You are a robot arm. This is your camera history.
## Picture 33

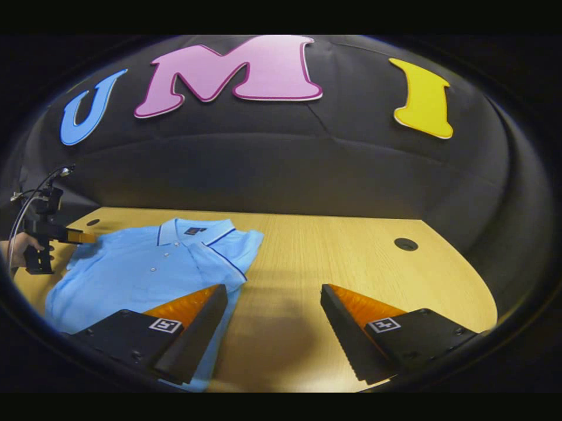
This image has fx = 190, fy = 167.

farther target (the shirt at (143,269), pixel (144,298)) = shirt at (143,269)
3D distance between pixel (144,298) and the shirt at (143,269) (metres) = 0.078
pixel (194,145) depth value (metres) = 0.357
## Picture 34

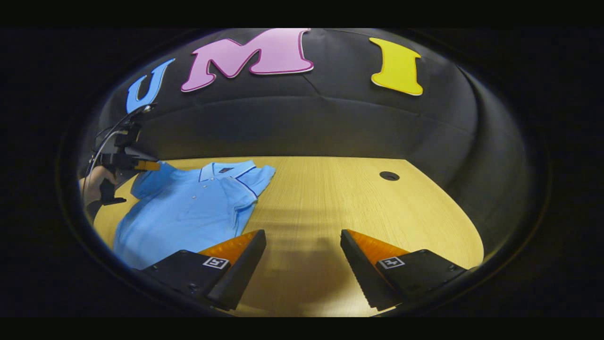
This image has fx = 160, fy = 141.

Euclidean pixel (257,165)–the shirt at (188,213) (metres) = 0.279
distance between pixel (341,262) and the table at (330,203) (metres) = 0.148
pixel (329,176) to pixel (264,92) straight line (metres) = 0.325
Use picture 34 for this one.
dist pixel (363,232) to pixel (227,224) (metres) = 0.227
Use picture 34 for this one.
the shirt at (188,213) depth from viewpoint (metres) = 0.230
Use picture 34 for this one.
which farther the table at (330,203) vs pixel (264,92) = pixel (264,92)
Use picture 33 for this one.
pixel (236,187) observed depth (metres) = 0.438
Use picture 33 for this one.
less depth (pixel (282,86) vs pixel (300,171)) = pixel (282,86)
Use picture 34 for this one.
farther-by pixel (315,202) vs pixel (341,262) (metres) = 0.135
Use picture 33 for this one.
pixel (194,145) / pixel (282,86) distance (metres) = 0.232
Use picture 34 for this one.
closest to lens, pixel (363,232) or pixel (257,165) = pixel (363,232)
